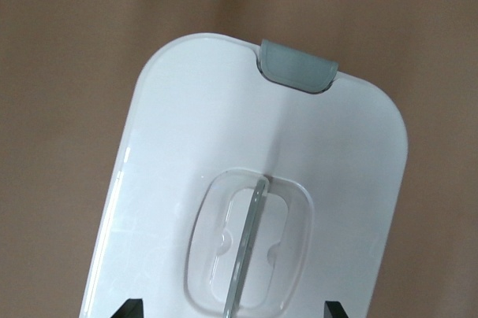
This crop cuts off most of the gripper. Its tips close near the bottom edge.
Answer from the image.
### Could you estimate how far the grey clip @ [285, 66] is from the fingertips of the gripper? Report lengths in mm. A rough figure will do. Say it as you would aloud.
One hundred eighty-nine millimetres.

